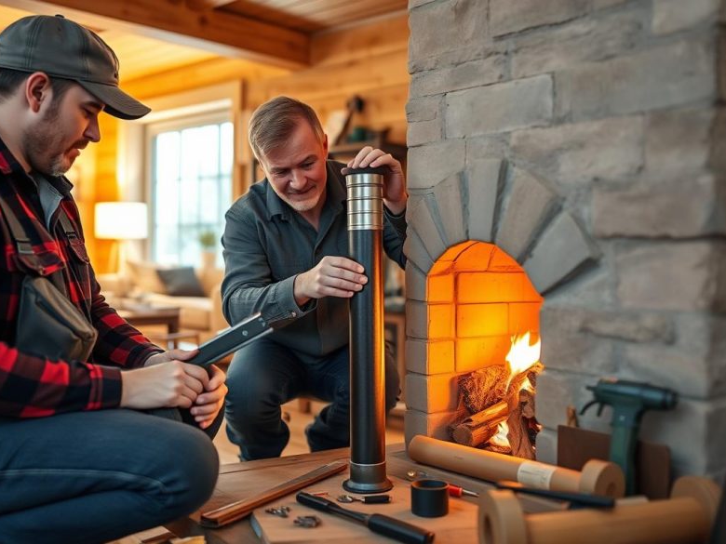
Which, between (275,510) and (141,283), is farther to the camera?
(141,283)

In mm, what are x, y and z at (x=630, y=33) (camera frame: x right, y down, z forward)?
(524, -467, 1584)

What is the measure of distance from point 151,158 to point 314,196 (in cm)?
560

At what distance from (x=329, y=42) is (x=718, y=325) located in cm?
435

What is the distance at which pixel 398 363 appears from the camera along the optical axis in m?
4.17

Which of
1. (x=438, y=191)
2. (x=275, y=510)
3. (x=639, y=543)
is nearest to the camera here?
(x=639, y=543)

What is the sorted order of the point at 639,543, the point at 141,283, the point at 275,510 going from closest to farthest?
the point at 639,543 < the point at 275,510 < the point at 141,283

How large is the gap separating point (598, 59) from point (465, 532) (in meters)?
0.98

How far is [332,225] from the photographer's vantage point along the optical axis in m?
2.32

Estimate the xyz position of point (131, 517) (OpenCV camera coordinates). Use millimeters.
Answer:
(-437, 464, 1478)

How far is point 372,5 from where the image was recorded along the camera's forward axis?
15.8 ft

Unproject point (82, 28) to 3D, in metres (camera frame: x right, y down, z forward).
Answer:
(-0.59, -0.51, 1.64)

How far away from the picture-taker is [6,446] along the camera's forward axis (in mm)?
1424

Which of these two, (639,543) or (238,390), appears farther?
(238,390)

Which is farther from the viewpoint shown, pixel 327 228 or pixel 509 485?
pixel 327 228

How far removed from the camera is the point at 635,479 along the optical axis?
1.55 meters

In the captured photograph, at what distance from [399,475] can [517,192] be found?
0.73 m

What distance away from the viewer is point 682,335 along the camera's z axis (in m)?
1.51

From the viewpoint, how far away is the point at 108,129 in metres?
7.58

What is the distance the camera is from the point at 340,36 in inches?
210

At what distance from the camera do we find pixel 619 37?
160cm

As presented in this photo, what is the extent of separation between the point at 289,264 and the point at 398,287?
251 cm

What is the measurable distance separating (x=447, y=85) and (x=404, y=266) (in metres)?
0.51
